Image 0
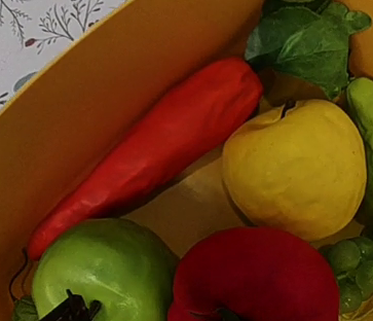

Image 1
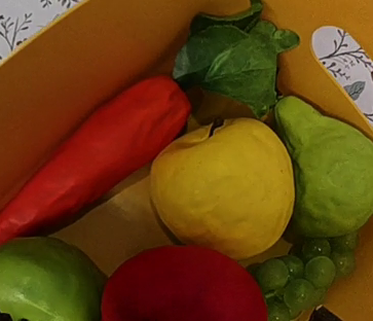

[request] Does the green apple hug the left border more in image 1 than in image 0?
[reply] yes
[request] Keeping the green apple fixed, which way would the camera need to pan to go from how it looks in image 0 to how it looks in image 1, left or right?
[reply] right
